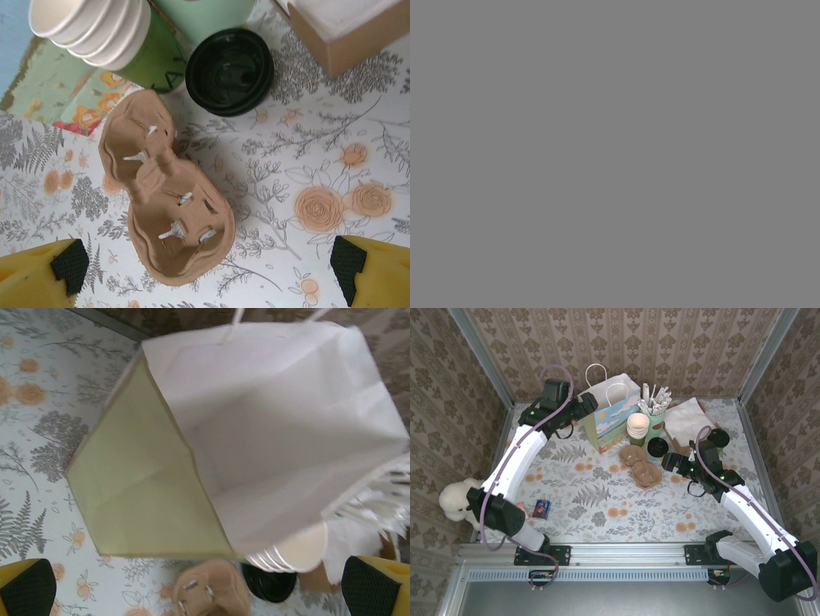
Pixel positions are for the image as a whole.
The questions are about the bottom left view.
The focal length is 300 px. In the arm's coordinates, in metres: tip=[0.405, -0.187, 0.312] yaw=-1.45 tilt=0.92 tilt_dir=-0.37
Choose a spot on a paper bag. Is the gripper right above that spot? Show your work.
Paper bag: at (281, 431)
Where the gripper would land: (59, 566)
Error right in the picture: about 0.201 m
Error up in the picture: about 0.148 m
Picture right, in the arm's axes = (cos(yaw), sin(yaw)) = (cos(-1.45), sin(-1.45)) = (0.121, -0.993)
Picture up, in the arm's axes = (-sin(yaw), cos(yaw)) = (0.993, 0.121)
Move = error right * picture right + error up * picture up = 0.201 * (0.121, -0.993) + 0.148 * (0.993, 0.121) = (0.171, -0.182) m
Goal = tip + move = (0.405, -0.187) + (0.171, -0.182) = (0.576, -0.369) m
Distance to move = sqrt(0.171^2 + (-0.182)^2) = 0.250 m
Lined up (within 0.02 m)? 0.250 >= 0.02, so no
